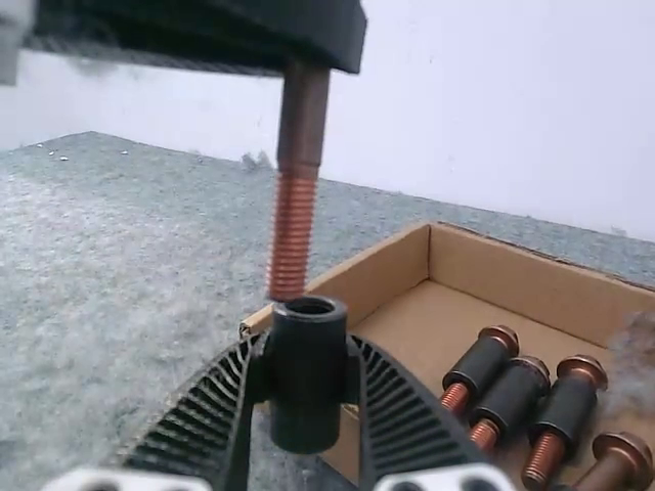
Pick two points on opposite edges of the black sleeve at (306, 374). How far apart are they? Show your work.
Actual size ≈ 2.0 cm
Edge pixels: (269, 374), (347, 374)
Size in the image = 347 - 269 = 78 px
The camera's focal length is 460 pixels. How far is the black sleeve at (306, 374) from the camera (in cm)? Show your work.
Distance from the camera = focal length · actual size / size in the image = 460 · 2.0 / 78 = 11.8 cm
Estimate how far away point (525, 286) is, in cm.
26.2
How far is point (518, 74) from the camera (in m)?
0.38
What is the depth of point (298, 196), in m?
0.09
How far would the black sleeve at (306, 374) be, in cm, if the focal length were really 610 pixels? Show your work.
Distance from the camera = focal length · actual size / size in the image = 610 · 2.0 / 78 = 15.6 cm
